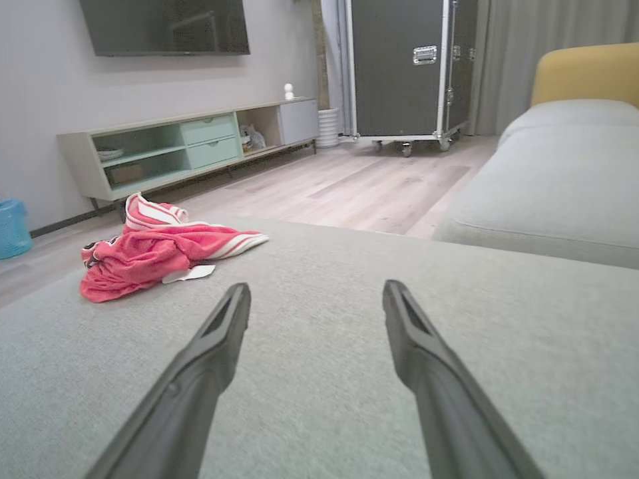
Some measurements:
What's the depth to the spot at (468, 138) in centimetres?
325.8

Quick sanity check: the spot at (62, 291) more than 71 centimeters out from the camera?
no

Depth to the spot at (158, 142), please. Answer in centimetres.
223.2

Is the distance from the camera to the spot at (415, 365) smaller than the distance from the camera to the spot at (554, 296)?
yes

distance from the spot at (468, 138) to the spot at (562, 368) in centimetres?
346.6

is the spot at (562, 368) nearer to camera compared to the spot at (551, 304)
yes

